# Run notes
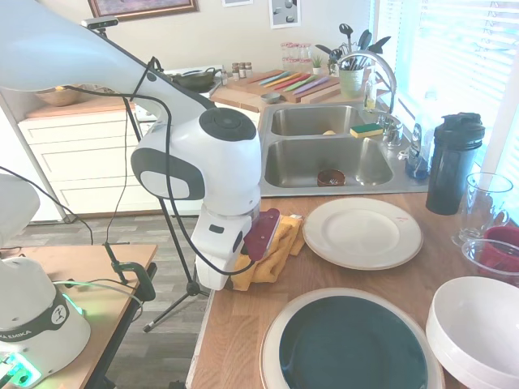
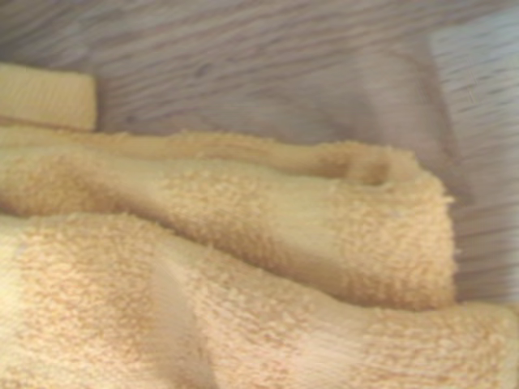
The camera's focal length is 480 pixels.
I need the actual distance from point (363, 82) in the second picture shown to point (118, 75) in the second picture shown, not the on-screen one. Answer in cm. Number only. 7.4
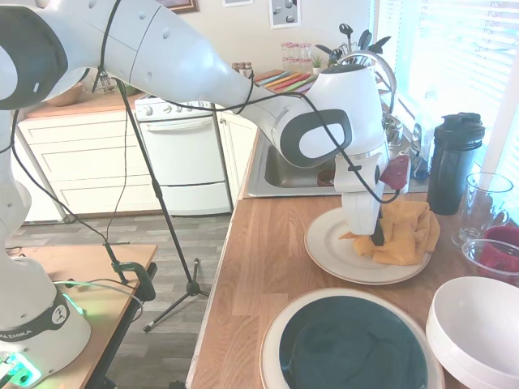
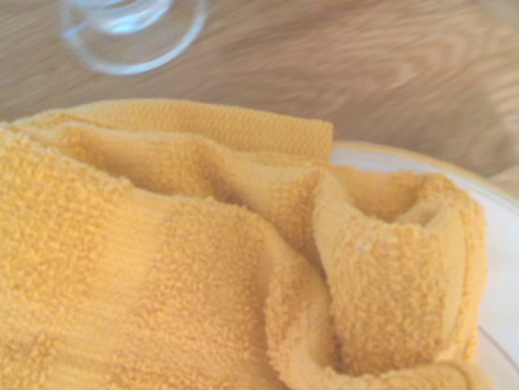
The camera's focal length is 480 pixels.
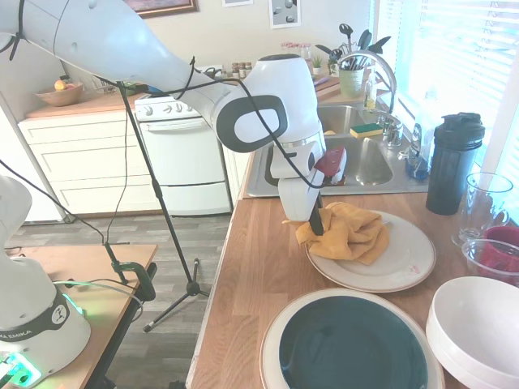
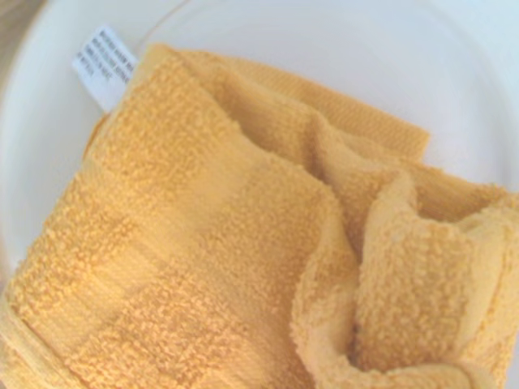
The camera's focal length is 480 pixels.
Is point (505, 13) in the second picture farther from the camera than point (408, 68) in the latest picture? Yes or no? no
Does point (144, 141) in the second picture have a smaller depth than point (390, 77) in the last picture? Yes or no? yes
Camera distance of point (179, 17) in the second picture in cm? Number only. 14.4
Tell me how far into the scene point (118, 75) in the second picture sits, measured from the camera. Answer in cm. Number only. 15.0
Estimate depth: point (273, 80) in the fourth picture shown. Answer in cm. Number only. 21.0
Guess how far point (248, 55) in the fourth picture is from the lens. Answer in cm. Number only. 21.4
